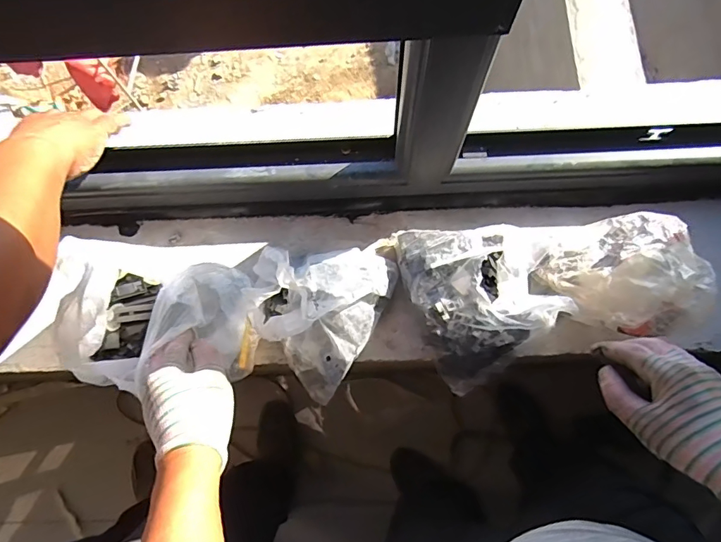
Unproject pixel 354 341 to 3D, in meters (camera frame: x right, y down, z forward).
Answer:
(-0.007, 0.085, 0.540)

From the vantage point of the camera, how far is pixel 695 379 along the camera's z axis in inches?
14.93

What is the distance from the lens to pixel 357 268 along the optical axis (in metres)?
0.555

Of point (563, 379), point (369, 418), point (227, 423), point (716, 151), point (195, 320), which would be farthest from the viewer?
point (369, 418)

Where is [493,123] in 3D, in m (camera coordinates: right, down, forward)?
(0.204, -0.226, 0.687)

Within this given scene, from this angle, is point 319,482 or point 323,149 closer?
point 323,149

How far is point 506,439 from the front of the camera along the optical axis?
4.037ft

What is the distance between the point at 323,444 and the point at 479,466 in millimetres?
1107

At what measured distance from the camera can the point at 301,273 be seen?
0.535 metres

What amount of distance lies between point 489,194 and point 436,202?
0.071 metres

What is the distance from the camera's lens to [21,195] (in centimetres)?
36.7

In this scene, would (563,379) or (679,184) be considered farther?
(563,379)

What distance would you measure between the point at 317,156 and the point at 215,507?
43.2cm

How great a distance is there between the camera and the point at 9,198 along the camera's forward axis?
356 millimetres

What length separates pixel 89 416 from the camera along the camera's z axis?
1347mm

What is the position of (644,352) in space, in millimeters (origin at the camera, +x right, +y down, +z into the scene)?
(264, 76, 416)

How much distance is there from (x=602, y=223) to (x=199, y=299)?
49.7cm

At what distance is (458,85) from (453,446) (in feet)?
3.676

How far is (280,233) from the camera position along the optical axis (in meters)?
0.627

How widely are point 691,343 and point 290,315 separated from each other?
1.693ft

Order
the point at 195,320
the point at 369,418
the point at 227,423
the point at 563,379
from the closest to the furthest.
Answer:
1. the point at 227,423
2. the point at 195,320
3. the point at 563,379
4. the point at 369,418

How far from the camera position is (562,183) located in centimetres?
59.8
